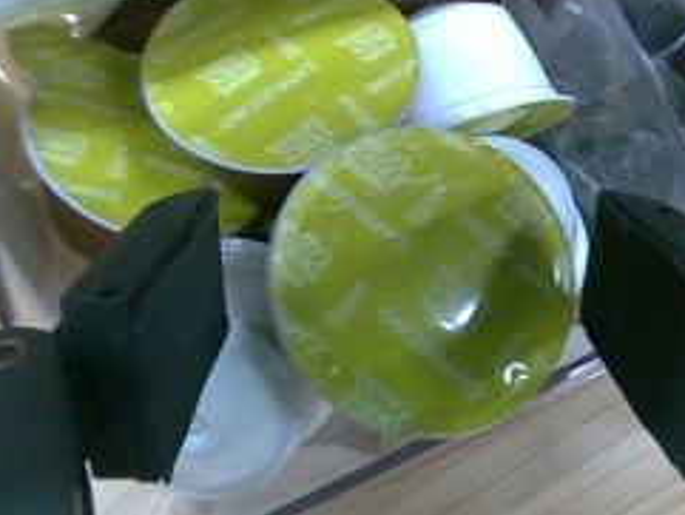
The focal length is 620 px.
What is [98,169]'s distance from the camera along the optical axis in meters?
0.12

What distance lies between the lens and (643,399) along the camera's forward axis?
0.290 ft

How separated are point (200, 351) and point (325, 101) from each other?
0.05 metres

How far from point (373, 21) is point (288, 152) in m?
0.04

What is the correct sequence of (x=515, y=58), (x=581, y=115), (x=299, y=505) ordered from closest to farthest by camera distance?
(x=299, y=505) → (x=515, y=58) → (x=581, y=115)

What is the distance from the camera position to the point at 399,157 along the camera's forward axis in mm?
107

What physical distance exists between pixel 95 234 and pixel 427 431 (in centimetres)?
7.5

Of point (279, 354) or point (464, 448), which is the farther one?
point (464, 448)

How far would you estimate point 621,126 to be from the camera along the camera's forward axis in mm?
154

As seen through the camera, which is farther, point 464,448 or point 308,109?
point 464,448

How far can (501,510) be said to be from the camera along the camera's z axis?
16.7 centimetres

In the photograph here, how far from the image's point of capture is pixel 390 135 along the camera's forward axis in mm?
108

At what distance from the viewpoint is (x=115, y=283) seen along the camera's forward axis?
0.247 feet

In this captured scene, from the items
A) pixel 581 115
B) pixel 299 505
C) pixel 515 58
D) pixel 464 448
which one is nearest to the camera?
pixel 299 505

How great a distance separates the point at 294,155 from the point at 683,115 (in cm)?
11.2

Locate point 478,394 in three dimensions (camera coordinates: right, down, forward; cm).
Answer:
(2.2, 2.2, 10.0)

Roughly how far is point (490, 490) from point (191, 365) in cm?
11.3

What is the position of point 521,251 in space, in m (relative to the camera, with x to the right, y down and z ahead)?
(0.031, -0.001, 0.106)

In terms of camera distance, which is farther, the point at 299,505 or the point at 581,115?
the point at 581,115

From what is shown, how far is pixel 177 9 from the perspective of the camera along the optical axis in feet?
0.40

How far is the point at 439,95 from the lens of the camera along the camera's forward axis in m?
0.13

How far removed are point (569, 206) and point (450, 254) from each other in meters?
0.04

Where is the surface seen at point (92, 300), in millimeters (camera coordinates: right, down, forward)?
(-29, 5, 72)
